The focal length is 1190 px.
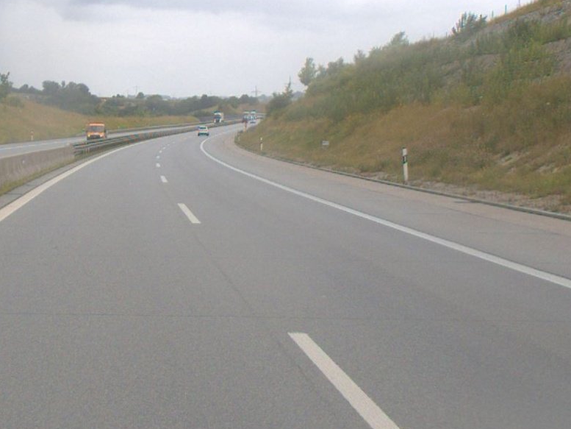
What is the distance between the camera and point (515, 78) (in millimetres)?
49966

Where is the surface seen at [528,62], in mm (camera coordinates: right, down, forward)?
(11082, -6708, 56137)

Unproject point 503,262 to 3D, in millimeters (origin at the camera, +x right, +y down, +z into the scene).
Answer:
(2734, 566, 15633)

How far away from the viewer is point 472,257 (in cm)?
1620

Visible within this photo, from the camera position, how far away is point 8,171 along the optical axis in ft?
113

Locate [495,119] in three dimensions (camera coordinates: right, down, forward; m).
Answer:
(7.37, -3.24, 43.07)

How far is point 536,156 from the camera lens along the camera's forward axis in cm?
3588

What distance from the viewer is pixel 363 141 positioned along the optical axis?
206ft

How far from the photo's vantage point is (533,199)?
28.8 metres

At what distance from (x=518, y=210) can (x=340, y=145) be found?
4116 centimetres

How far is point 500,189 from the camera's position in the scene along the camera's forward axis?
3248cm

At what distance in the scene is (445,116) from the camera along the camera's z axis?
54.2 metres

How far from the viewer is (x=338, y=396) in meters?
7.28
